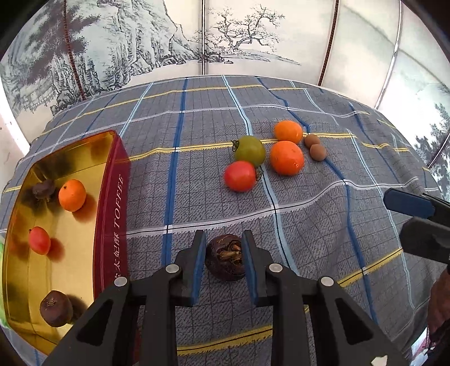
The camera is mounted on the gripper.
how far away is the green round fruit seen at <249, 149> from the camera in this shot 17.7 centimeters
Looking at the picture, what's the actual width of the red tomato-like fruit seen at <239, 176>? 3.1 centimeters
Quick one: depth of the wrinkled dark-brown fruit seen at <224, 263>? 11.2 centimeters
